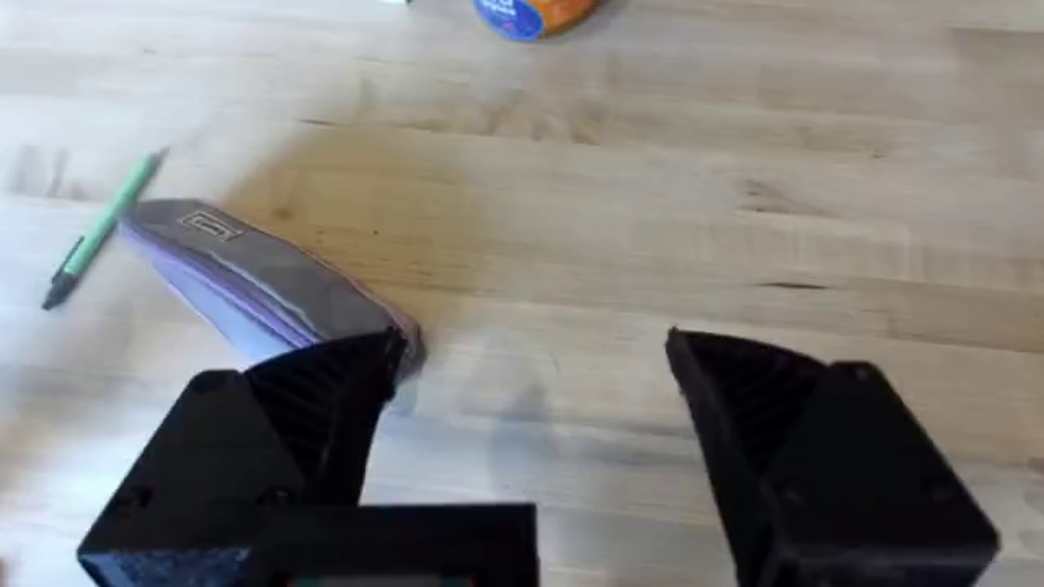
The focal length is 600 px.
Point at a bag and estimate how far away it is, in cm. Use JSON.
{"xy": [269, 286], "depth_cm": 36.3}
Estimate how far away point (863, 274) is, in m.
0.446
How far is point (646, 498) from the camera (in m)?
0.417
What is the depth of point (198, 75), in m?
0.521
